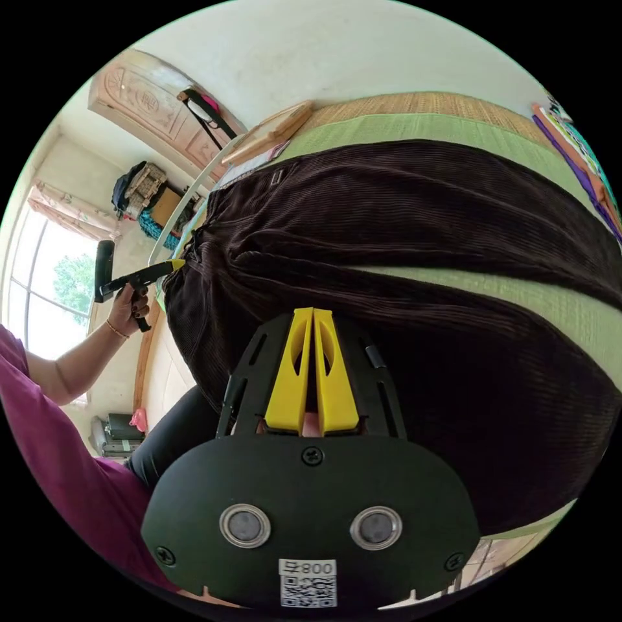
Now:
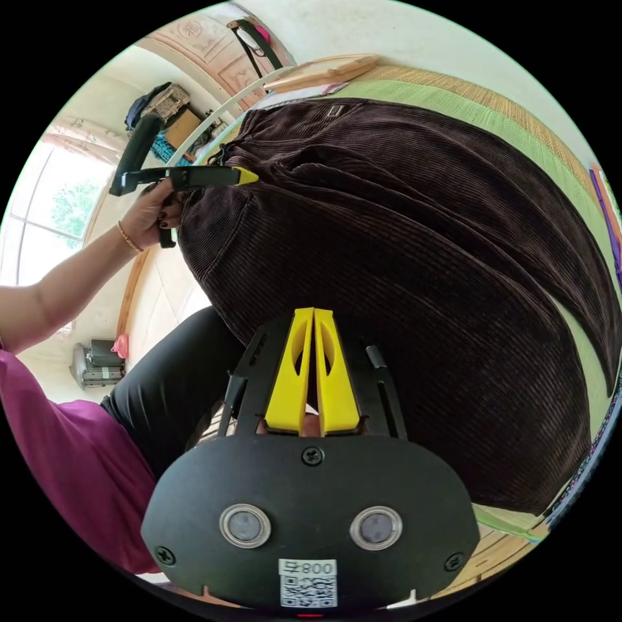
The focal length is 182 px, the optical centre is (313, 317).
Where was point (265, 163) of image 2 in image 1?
[226, 246]
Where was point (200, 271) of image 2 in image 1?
[186, 354]
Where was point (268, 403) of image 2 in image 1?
on the gripper
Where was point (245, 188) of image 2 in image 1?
[210, 275]
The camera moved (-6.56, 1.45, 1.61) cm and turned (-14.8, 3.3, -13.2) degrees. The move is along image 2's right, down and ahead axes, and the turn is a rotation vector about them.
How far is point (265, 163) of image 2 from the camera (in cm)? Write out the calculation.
In image 1: (226, 246)
Lens distortion: too large to triangulate
Estimated depth ~ 23.8 cm
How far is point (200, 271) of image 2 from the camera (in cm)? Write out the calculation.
In image 1: (186, 354)
Lens distortion: too large to triangulate
Estimated depth ~ 25.2 cm
